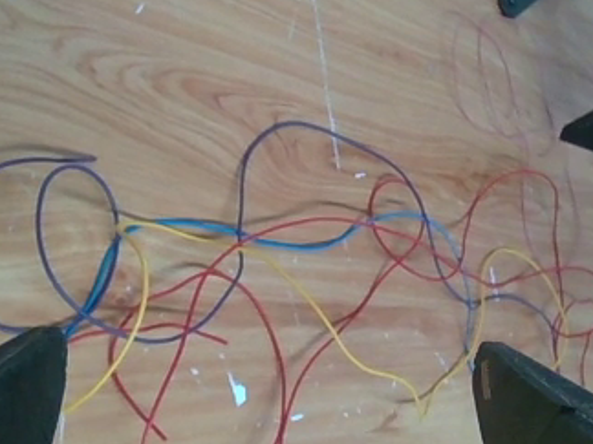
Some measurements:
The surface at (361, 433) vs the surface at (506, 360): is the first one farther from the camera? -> Yes.
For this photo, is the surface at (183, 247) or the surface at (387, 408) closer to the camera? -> surface at (183, 247)
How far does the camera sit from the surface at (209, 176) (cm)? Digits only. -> 35.7
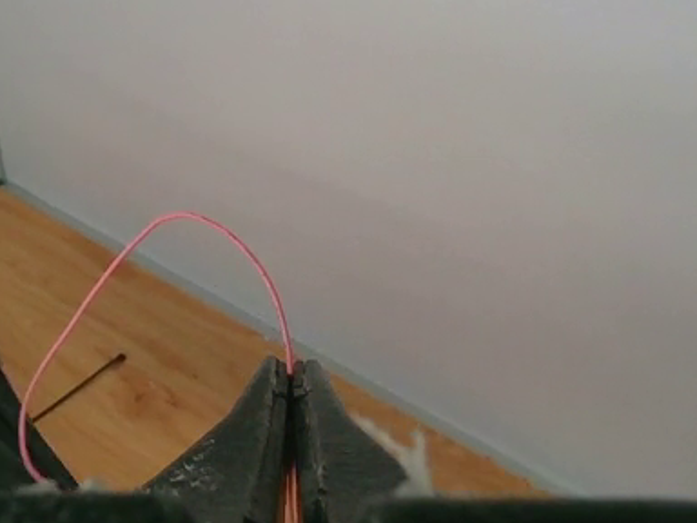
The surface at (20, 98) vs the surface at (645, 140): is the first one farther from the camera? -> Yes.
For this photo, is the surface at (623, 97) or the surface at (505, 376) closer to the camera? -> surface at (623, 97)
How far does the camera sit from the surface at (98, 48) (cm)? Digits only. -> 75.7
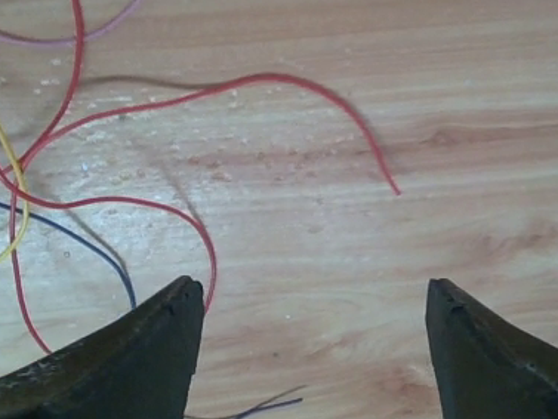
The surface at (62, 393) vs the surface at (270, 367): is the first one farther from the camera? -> No.
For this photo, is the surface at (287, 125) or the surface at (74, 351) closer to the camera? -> surface at (74, 351)
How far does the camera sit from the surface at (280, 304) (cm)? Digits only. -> 26.7
